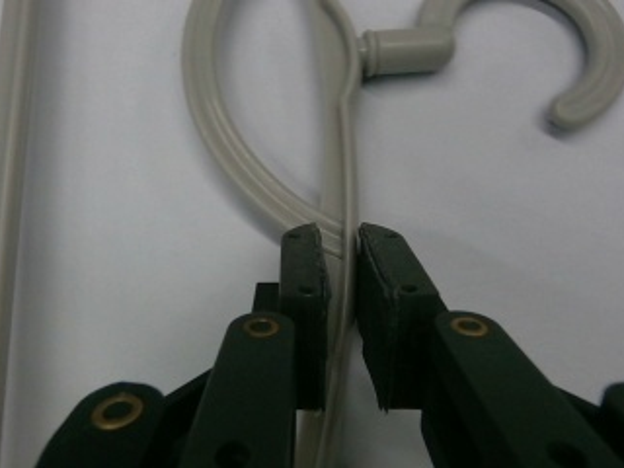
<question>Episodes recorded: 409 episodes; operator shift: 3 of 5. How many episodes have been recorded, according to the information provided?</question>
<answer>A total of 409 episodes have been recorded.</answer>
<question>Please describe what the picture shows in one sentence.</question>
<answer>The black jaws of a gripper are positioned on either side of part of a grey, hanger-like object with a curved hook, which lies on a plain pale surface.</answer>
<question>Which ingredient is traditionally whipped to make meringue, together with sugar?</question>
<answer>Egg whites.</answer>
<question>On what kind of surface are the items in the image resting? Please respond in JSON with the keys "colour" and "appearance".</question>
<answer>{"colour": "white", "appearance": "plain and smooth"}</answer>
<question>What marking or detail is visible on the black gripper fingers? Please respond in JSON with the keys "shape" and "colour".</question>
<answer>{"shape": "ring", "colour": "brass or gold"}</answer>
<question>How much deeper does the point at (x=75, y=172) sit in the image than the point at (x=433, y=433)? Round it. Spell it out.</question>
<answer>five centimetres</answer>
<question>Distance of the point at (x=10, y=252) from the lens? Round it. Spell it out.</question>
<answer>eleven centimetres</answer>
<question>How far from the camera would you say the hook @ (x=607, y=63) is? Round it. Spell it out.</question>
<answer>thirteen centimetres</answer>
